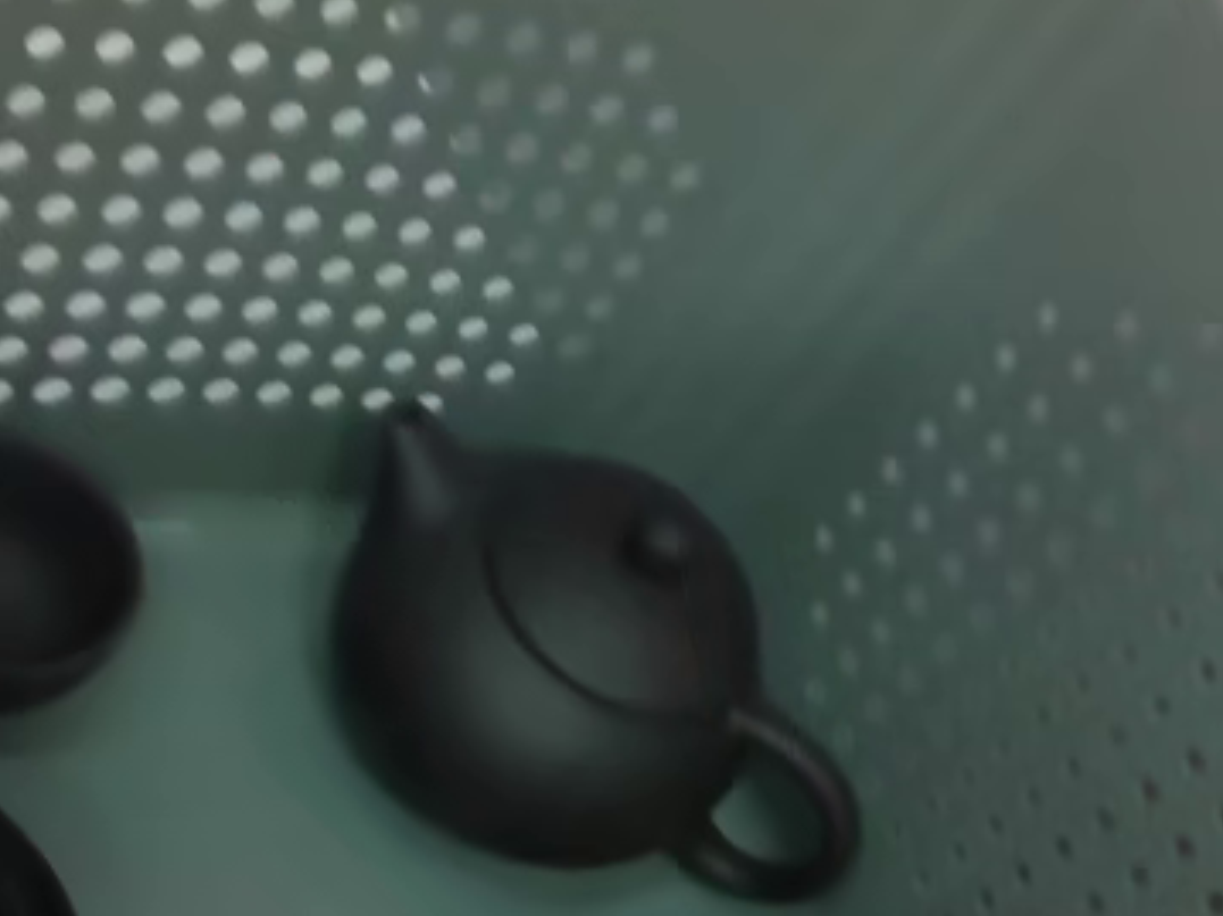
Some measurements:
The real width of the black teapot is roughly 3.3 in.
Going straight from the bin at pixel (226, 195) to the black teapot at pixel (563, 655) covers 3.6 in.
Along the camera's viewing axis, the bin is 12.6 in out.
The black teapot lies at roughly 13.6 in from the camera.
